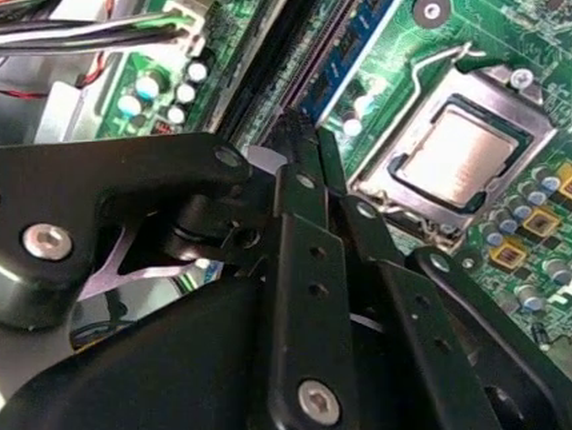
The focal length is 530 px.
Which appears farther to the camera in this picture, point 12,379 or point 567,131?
point 567,131

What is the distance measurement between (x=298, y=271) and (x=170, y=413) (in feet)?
0.108

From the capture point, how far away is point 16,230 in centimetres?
7.2

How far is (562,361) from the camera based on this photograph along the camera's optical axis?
0.248 meters

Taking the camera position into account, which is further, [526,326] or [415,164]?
[526,326]

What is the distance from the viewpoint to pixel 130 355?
6.9cm

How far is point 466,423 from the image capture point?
76 millimetres

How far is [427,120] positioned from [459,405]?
0.396ft

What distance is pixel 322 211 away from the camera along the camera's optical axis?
0.118 m

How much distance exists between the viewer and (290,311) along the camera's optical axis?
8.0 cm

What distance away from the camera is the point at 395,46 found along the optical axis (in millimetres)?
171

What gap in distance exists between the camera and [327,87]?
0.178 metres

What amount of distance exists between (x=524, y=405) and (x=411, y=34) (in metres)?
0.115

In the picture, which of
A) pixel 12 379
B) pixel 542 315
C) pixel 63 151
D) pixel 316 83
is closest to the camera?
pixel 12 379

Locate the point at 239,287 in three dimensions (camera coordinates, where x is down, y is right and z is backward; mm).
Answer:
(12, -8, -90)

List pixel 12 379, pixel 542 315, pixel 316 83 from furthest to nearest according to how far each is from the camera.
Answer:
pixel 542 315 → pixel 316 83 → pixel 12 379

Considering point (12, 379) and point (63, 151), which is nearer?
point (12, 379)

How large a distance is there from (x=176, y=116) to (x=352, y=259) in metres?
0.090

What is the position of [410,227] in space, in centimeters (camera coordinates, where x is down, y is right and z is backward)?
(0.5, 4.8, -21.0)

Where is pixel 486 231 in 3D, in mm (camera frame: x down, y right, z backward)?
(6, 77, -209)

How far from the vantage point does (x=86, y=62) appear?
190mm

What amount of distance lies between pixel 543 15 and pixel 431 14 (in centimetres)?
3.5
